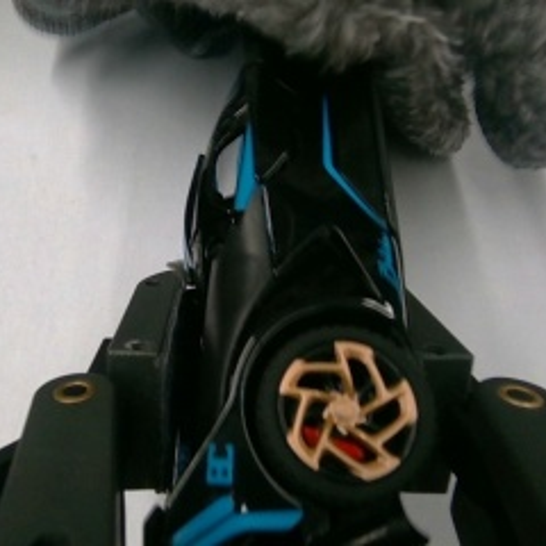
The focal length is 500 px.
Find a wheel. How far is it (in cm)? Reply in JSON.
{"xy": [344, 401], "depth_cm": 5.7}
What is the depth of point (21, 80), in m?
0.186
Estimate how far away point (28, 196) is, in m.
0.160
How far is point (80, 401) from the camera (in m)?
0.064
